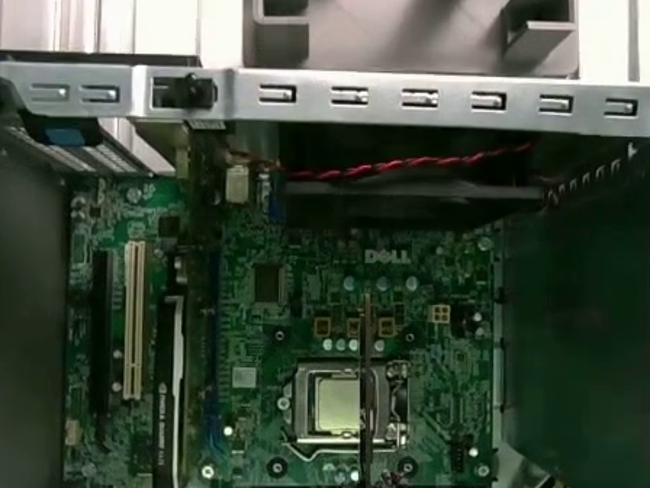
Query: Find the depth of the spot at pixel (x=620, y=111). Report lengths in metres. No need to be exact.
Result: 0.19 m
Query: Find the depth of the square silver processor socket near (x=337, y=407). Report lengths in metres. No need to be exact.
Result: 0.32 m
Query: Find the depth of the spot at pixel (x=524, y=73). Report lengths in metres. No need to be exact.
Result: 0.36 m
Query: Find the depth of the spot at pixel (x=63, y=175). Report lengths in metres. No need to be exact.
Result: 0.32 m
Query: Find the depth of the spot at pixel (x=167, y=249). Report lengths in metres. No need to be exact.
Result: 0.33 m
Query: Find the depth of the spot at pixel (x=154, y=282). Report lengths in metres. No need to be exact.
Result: 0.32 m
